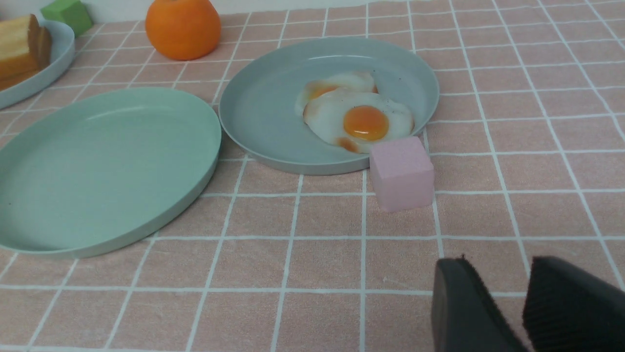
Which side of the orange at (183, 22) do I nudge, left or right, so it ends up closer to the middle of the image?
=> left
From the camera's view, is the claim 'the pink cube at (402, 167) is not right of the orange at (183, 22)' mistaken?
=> yes
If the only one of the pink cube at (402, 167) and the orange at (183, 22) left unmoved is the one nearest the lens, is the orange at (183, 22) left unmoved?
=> no
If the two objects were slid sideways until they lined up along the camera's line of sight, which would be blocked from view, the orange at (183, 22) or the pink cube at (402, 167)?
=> the orange
